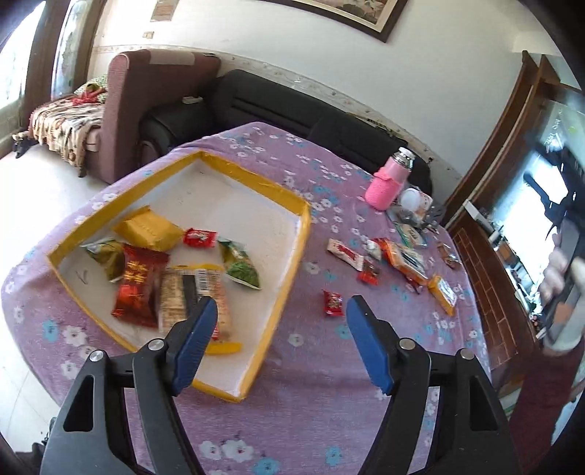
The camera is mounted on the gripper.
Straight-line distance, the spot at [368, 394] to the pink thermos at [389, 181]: 50.2 centimeters.
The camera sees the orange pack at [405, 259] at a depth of 40.0 centimeters.
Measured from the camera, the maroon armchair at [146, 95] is 95.4 centimeters away.
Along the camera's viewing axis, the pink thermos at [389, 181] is 53.3 centimeters out.
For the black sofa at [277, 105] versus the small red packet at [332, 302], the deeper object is the black sofa.
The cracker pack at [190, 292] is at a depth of 21.0 centimeters.
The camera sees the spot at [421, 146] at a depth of 150.9 centimeters.
